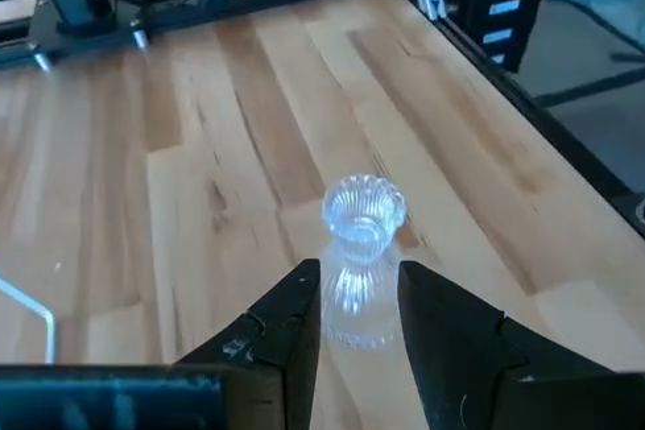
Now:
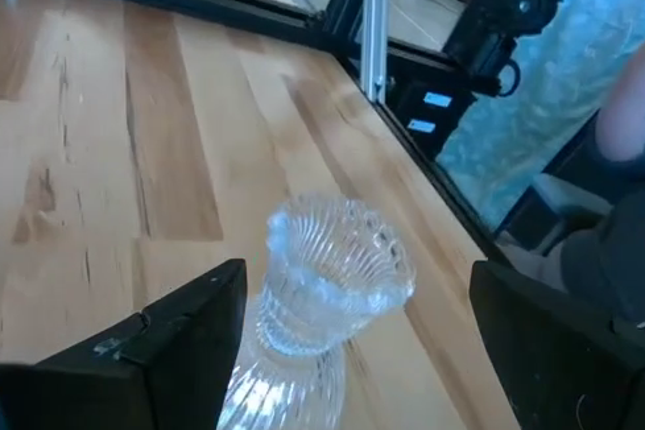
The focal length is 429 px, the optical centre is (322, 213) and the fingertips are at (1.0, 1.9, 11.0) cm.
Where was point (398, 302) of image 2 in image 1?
[401, 222]
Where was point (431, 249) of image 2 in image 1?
[494, 153]
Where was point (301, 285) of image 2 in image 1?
[348, 237]
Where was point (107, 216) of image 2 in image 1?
[255, 201]
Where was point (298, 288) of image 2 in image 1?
[348, 238]
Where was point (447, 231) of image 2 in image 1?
[510, 128]
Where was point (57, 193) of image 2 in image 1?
[224, 196]
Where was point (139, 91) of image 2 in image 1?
[247, 102]
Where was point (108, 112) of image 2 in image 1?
[233, 128]
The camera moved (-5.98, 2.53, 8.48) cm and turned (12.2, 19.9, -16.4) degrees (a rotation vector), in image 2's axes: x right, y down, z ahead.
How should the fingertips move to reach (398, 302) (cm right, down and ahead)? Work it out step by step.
Match in image 1: (401, 222)
Lens distortion: small
Without the rotation = (401, 222) rotated by (-12.2, -19.9, 16.4) degrees = (233, 316)
Shift in x = 233 - 398 = -165 px
Pixels from centre = 233 - 322 = -89 px
Depth = (focal length * move right - pixels from centre * move ahead) / shift = (429 * (-5.98) - (-89) * 8.48) / (-165) = (-2565.42 - (-754.72)) / (-165) = -1810.7 / (-165) = 11.0 cm
Right of the camera = (x - centre x) * depth / focal length = (398 - 322) * 11.0 / 429 = 1.9 cm
Down from the camera = (y - centre y) * depth / focal length = (302 - 213) * 11.0 / 429 = 2.3 cm
From the fingertips = (right, down, depth) - fingertips = (1.9, 2.3, 11.0) - (1.0, 1.9, 11.0) = (0.9, 0.4, 0.0) cm
Is that point where the fingertips would close? yes
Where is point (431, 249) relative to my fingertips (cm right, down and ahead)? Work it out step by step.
Match in image 1: (494, 153)
Lens distortion: small
Without the rotation = (494, 153) rotated by (-12.2, -19.9, 16.4) degrees = (335, 272)
Shift in x = 335 - 431 = -96 px
Pixels from centre = 335 - 322 = 13 px
Depth = (focal length * move right - pixels from centre * move ahead) / shift = (429 * (-5.98) - 13 * 8.48) / (-96) = (-2565.42 - 110.24) / (-96) = -2675.66 / (-96) = 27.9 cm
Right of the camera = (x - centre x) * depth / focal length = (431 - 322) * 27.9 / 429 = 7.1 cm
Down from the camera = (y - centre y) * depth / focal length = (249 - 213) * 27.9 / 429 = 2.3 cm
From the fingertips = (right, down, depth) - fingertips = (7.1, 2.3, 27.9) - (1.0, 1.9, 11.0) = (6.1, 0.4, 16.9) cm
Is that point where the fingertips would close? no
